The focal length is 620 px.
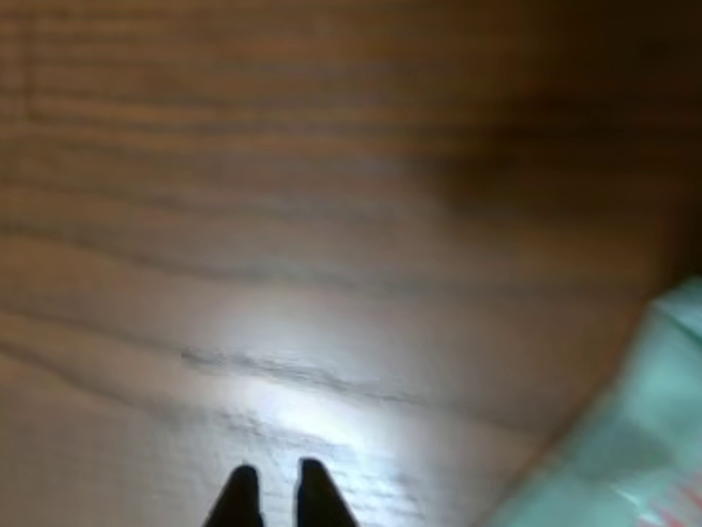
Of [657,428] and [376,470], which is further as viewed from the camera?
[376,470]

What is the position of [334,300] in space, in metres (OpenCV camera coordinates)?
(-0.004, 0.009, 0.149)

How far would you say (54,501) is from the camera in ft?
0.604

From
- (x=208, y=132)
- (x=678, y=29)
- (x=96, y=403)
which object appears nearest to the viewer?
(x=678, y=29)

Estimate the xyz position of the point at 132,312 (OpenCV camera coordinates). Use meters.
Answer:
(-0.059, 0.013, 0.161)

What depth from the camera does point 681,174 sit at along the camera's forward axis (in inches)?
5.09

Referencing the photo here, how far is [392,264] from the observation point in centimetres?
14.4

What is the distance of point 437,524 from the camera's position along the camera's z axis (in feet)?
0.523

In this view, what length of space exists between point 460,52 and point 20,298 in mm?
133

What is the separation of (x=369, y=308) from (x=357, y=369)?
0.053 ft

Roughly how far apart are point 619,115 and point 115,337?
13.1 cm

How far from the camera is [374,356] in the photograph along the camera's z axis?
0.495 ft

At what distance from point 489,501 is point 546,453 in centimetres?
1.9

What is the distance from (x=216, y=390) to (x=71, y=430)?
5.3cm

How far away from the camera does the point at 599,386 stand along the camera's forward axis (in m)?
0.143

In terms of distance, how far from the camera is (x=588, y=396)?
5.66 inches

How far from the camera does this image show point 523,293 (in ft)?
0.461

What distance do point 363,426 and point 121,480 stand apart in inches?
3.10

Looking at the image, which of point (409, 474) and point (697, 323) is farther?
point (409, 474)

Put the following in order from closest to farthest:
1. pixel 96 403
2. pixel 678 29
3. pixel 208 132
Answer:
pixel 678 29 < pixel 208 132 < pixel 96 403

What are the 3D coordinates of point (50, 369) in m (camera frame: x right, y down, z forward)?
(-0.089, 0.031, 0.171)

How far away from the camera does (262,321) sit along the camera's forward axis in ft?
0.506

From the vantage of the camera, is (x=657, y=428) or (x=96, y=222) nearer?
(x=657, y=428)
